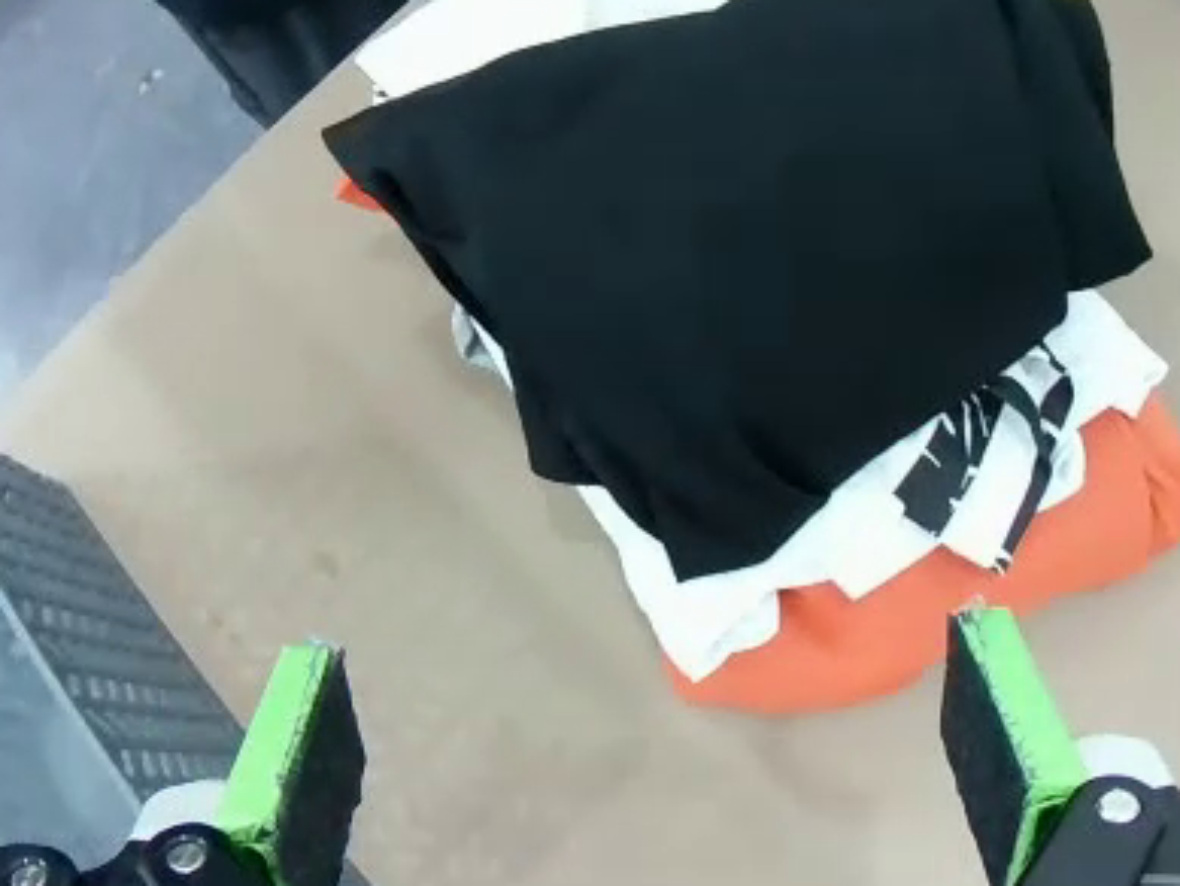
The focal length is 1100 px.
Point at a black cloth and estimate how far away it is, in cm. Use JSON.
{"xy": [747, 232], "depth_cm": 27.5}
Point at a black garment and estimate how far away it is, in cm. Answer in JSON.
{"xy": [274, 59], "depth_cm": 74.8}
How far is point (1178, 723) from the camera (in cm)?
36.3
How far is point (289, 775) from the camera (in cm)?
10.7
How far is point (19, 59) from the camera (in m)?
1.777
